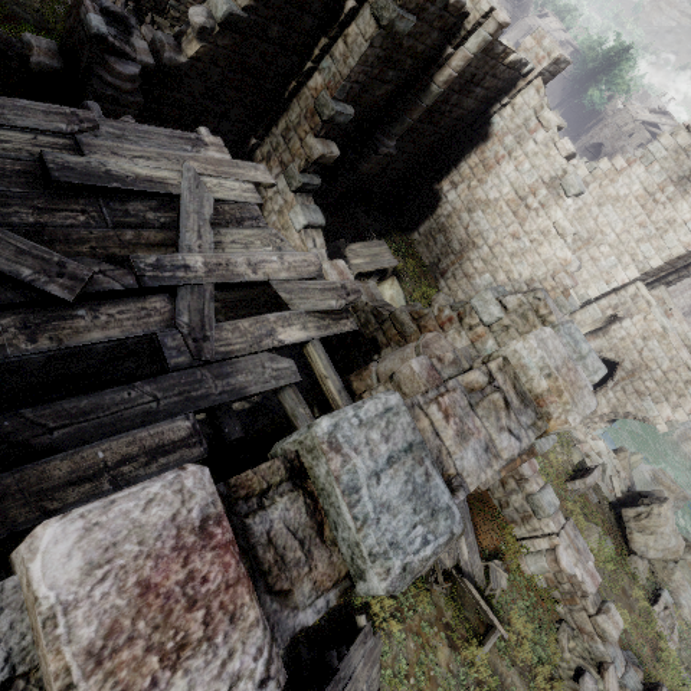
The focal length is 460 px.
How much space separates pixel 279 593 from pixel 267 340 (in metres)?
3.08

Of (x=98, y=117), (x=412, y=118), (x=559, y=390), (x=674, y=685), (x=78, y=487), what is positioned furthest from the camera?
(x=674, y=685)

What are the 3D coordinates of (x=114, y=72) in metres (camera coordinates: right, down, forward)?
(-4.60, -5.43, 8.48)

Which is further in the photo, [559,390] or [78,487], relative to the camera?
[559,390]

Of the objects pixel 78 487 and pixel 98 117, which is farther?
pixel 98 117

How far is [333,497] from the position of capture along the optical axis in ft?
6.69

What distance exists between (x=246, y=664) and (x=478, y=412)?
85.7 inches

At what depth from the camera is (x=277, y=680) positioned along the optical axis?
59.8 inches

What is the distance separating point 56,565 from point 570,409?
3.46m

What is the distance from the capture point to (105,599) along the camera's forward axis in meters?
1.29

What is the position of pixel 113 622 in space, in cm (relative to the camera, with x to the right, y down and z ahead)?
(-65, 77, 128)

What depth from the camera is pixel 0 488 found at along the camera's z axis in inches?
106

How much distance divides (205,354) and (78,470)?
1.42 meters

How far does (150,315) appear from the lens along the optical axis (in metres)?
3.95

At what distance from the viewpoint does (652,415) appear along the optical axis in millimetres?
20689

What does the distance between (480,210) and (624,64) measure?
7218 cm

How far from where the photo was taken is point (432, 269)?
20.6 meters

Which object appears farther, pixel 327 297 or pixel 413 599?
pixel 413 599

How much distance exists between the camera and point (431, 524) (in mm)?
2207

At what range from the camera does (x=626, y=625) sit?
52.9 feet

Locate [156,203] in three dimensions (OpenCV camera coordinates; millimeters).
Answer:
(-2025, -1517, 4661)

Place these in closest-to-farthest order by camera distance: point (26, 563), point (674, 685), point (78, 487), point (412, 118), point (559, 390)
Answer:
point (26, 563) → point (78, 487) → point (559, 390) → point (412, 118) → point (674, 685)

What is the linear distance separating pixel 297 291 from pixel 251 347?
3.48ft
